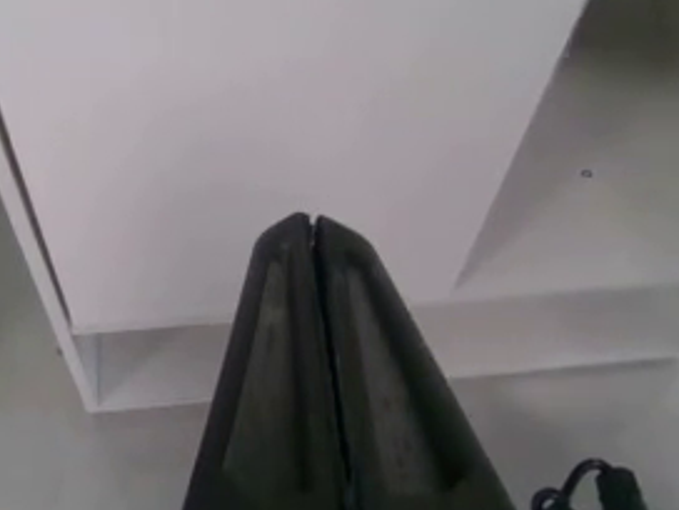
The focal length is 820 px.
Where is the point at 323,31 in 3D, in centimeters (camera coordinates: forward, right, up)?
(28.9, -0.7, 7.8)

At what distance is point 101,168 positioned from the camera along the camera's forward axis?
32.3 cm

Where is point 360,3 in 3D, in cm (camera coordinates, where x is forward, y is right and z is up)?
(28.3, 0.6, 8.5)

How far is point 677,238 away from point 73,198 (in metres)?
0.348

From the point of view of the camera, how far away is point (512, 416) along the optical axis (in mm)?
572

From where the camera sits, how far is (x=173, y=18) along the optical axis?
27.0cm

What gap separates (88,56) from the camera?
275 millimetres

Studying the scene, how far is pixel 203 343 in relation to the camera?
0.550m

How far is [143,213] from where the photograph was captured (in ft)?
1.159

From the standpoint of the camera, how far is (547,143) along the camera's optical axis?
52.4cm

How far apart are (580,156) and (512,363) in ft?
0.484

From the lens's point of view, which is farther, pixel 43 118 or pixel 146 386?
pixel 146 386

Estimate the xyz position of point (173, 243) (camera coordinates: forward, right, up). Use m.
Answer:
(0.376, -0.078, 0.005)

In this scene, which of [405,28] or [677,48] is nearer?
[405,28]

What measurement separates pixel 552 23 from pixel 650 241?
0.228m

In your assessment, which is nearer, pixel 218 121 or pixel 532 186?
pixel 218 121

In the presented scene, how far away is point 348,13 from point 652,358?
1.386ft

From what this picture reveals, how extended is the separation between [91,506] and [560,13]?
39.0 centimetres

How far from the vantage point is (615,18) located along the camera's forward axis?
0.578 metres

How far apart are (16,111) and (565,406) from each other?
0.430 meters

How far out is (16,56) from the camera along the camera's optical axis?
10.54 inches
